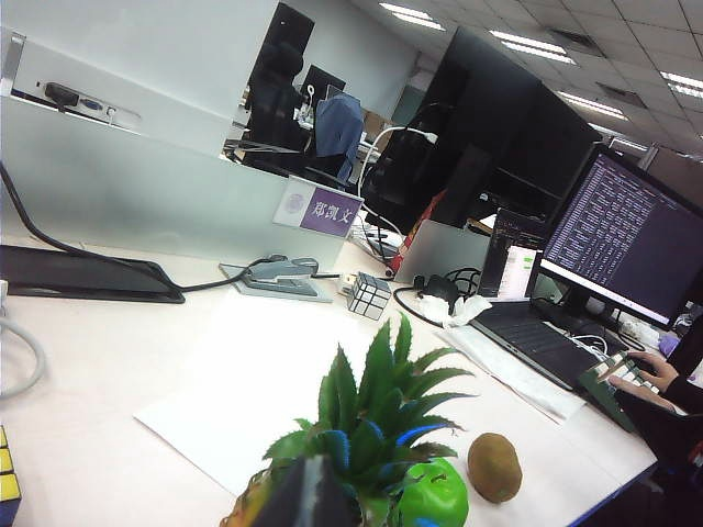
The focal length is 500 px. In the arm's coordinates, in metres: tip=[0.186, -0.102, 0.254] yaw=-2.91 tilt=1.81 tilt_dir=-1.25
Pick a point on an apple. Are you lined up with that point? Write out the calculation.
Apple: at (434, 495)
Spot straight below the gripper: below the picture
Gap right in the picture ~ 0.141 m
Gap up in the picture ~ 0.262 m
Picture right, in the arm's axes = (cos(yaw), sin(yaw)) = (cos(-2.91), sin(-2.91)) = (-0.973, -0.230)
Picture up, in the arm's axes = (-sin(yaw), cos(yaw)) = (0.230, -0.973)
Move = gap right * picture right + gap up * picture up = 0.141 * (-0.973, -0.230) + 0.262 * (0.230, -0.973) = (-0.077, -0.287) m
Goal = tip + move = (0.186, -0.102) + (-0.077, -0.287) = (0.109, -0.389) m
Distance to move = sqrt((-0.077)**2 + (-0.287)**2) = 0.297 m
Lined up (within 0.02 m)? 0.297 >= 0.02, so no
